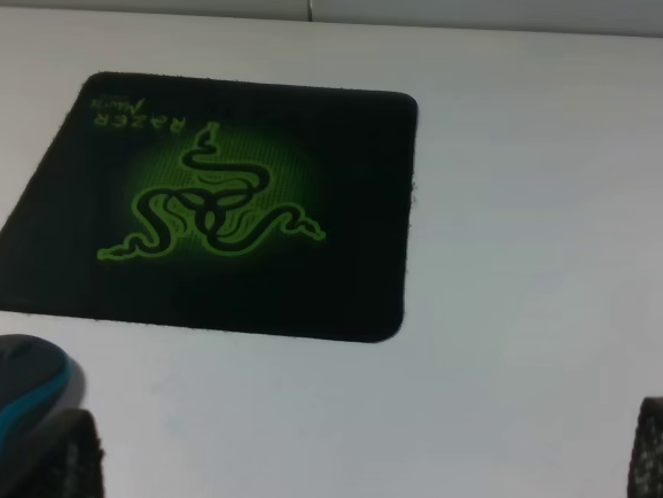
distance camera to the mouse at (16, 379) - 37.8 centimetres.
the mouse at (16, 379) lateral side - Left.
